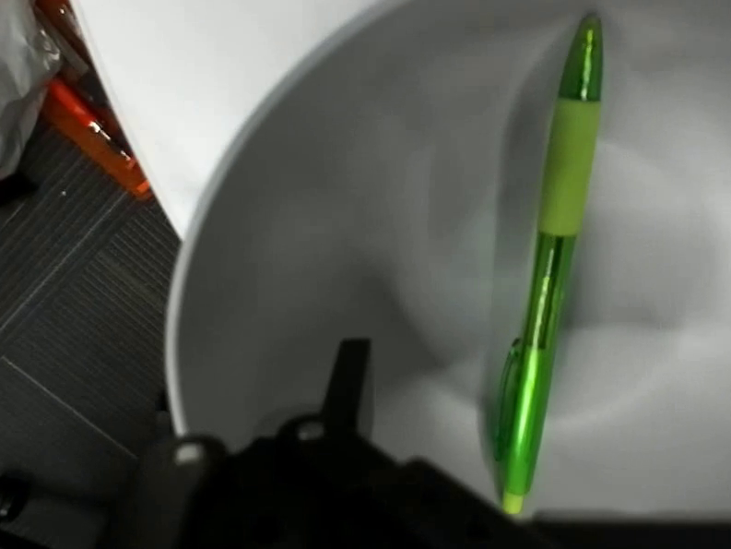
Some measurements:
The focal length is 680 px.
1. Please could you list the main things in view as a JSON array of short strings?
["green pen", "grey bowl", "white surface", "dark gripper", "dark textured floor", "orange items", "crumpled greyish translucent material"]
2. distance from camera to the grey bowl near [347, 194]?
roughly 15.5 cm
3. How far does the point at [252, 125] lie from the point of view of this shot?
roughly 11.4 cm
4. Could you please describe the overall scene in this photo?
A green pen with a clip lies inside a large, smooth grey bowl, which sits on a white surface. Part of a dark gripper reaches in from the bottom edge. Beyond the white surface, there is a dark, textured floor with some orange items and a crumpled, greyish translucent material in the top left corner.
